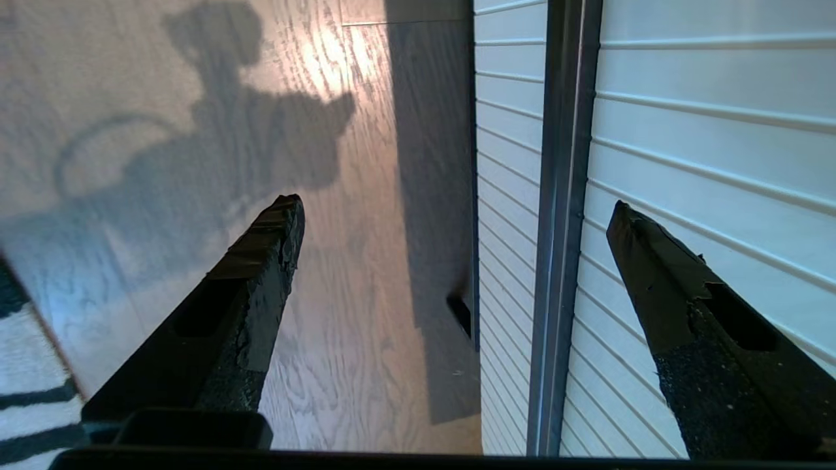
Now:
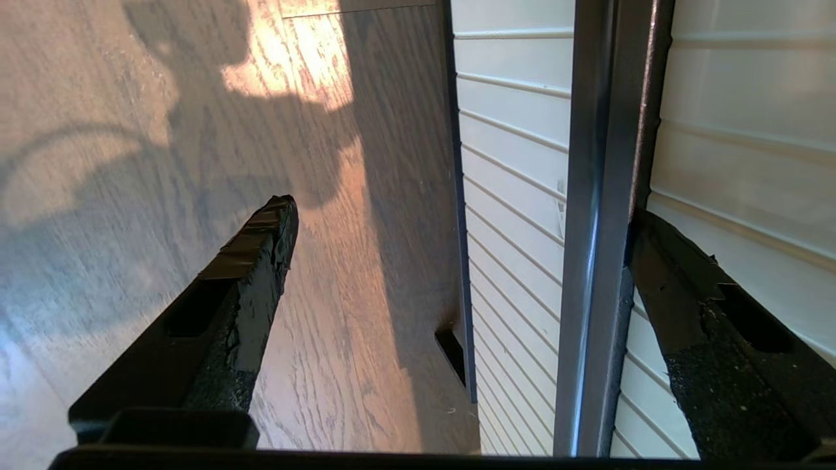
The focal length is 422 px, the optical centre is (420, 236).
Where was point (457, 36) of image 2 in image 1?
[478, 44]
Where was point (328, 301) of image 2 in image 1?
[359, 260]
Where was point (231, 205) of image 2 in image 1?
[289, 172]
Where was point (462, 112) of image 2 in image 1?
[479, 101]
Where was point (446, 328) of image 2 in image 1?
[456, 295]
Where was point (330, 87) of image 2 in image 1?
[375, 82]
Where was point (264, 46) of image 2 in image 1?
[326, 46]
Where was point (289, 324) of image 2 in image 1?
[325, 278]
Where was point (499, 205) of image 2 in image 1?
[503, 168]
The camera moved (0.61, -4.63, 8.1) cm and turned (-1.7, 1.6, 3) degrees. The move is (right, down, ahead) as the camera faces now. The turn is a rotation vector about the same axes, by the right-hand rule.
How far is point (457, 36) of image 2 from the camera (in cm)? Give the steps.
In image 1: (478, 44)
Lens distortion: small
Without the rotation = (478, 44) rotated by (1.7, -1.6, -3) degrees = (456, 27)
Shift in y = 27 − 36 = -9 px, too small to triangulate
Estimated depth ≈ 24.2 cm
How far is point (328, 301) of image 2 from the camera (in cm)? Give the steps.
In image 1: (359, 260)
Lens distortion: small
Without the rotation = (359, 260) rotated by (1.7, -1.6, -3) degrees = (348, 251)
Shift in y = 251 − 301 = -50 px
Pixels from centre = 251 − 236 = 15 px
Depth = (focal length × move down − pixels from centre × move ahead) ÷ shift = (422 × (-4.63) − 15 × 8.1) ÷ (-50) = (-1953.86 − 121.5) ÷ (-50) = -2075.36 ÷ (-50) = 41.5 cm
